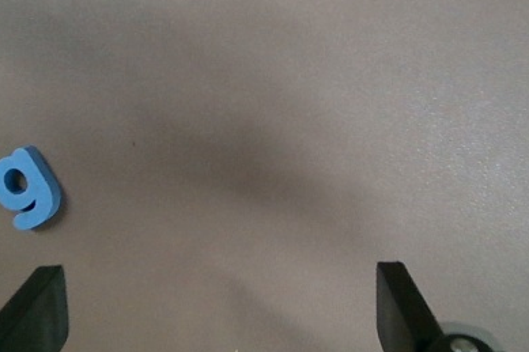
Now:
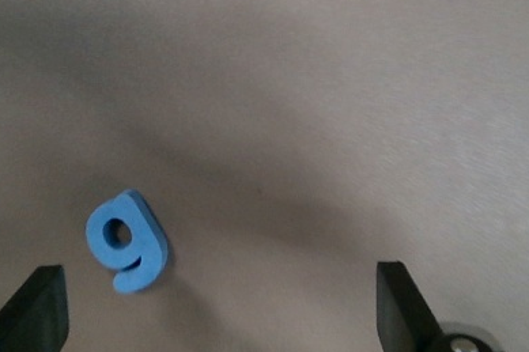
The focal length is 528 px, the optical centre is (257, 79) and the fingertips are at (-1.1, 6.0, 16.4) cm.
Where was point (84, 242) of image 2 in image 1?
out of view
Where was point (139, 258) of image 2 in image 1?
[34, 201]
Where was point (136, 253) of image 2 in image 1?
[32, 197]
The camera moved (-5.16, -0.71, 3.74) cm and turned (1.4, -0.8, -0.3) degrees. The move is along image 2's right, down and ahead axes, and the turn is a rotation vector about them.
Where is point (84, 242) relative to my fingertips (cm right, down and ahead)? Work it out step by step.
Same point in image 1: out of view, so can't triangulate
Depth: about 20.0 cm
Right of the camera = (x - centre x) * depth / focal length = (84 - 257) * 20.0 / 528 = -6.6 cm
Down from the camera = (y - centre y) * depth / focal length = (242 - 79) * 20.0 / 528 = 6.2 cm
From the fingertips = (right, down, depth) - fingertips = (-6.6, 6.2, 20.0) - (-1.1, 6.0, 16.4) = (-5.5, 0.2, 3.6) cm
Is that point where the fingertips would close? no
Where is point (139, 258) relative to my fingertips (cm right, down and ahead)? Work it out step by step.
Same point in image 1: (34, 201)
Lens distortion: small
Corrected for the turn = (34, 201) rotated by (-1.4, 0.8, 0.3) degrees = (41, 213)
Shift in x = 41 - 139 = -98 px
Pixels from centre = 41 - 257 = -216 px
Depth = (focal length * move right - pixels from centre * move ahead) / shift = (528 * (-5.16) - (-216) * 3.74) / (-98) = (-2724.48 - (-807.84)) / (-98) = -1916.64 / (-98) = 19.6 cm
Right of the camera = (x - centre x) * depth / focal length = (139 - 257) * 19.6 / 528 = -4.4 cm
Down from the camera = (y - centre y) * depth / focal length = (258 - 79) * 19.6 / 528 = 6.6 cm
From the fingertips = (right, down, depth) - fingertips = (-4.4, 6.6, 19.6) - (-1.1, 6.0, 16.4) = (-3.3, 0.6, 3.2) cm
Is that point where the fingertips would close? no
